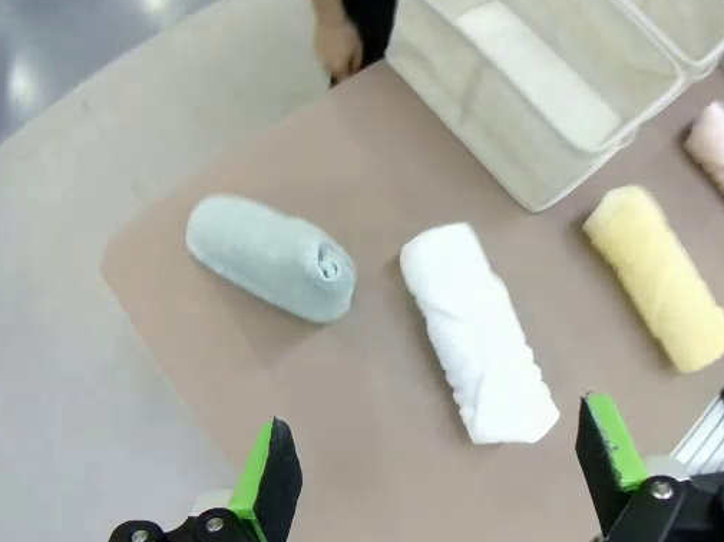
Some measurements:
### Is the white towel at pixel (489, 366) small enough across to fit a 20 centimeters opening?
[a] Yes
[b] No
[a] Yes

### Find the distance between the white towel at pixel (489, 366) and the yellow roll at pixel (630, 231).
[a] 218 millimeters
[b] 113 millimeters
[a] 218 millimeters

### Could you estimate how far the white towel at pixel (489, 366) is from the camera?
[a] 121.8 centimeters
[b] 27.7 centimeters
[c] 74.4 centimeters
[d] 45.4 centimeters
[d] 45.4 centimeters

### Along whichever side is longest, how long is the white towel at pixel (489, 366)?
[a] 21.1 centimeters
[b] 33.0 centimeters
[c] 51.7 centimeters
[a] 21.1 centimeters

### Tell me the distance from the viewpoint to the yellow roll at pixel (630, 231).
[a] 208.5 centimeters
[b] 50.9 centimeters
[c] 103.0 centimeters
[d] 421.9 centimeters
[b] 50.9 centimeters

